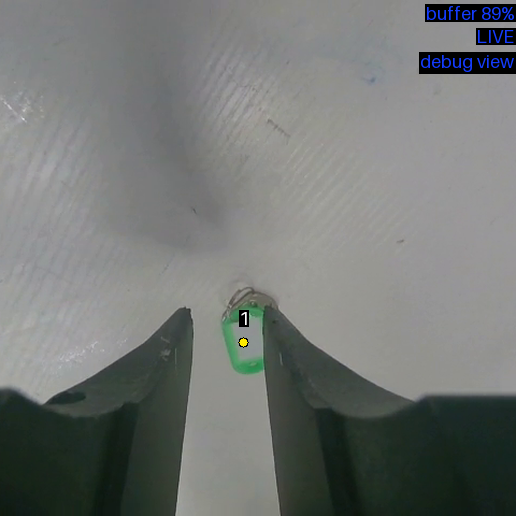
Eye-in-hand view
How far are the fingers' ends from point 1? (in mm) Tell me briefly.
69 mm away.
